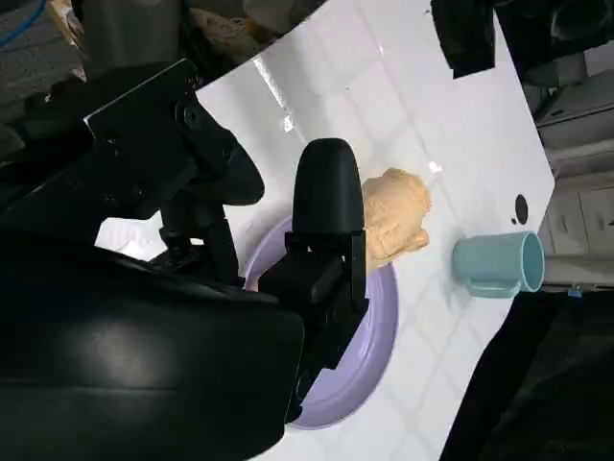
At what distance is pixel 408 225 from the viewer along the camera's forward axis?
0.40m

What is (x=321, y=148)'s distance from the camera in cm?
12.4

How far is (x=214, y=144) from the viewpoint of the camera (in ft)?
0.32

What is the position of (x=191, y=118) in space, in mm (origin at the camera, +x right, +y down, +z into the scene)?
(-27, -27, 87)

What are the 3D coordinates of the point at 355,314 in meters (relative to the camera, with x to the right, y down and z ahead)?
(0.015, 0.024, 0.113)

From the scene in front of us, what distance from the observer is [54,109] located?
6.9 centimetres

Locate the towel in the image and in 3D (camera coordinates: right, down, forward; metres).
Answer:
(395, 219), at (0.092, -0.015, 0.391)

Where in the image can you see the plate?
[369, 336]

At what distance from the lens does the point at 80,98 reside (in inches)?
2.84

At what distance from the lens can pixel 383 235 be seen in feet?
1.25

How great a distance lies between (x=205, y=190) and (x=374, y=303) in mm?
389

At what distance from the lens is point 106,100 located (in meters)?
0.07

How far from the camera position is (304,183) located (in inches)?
4.76
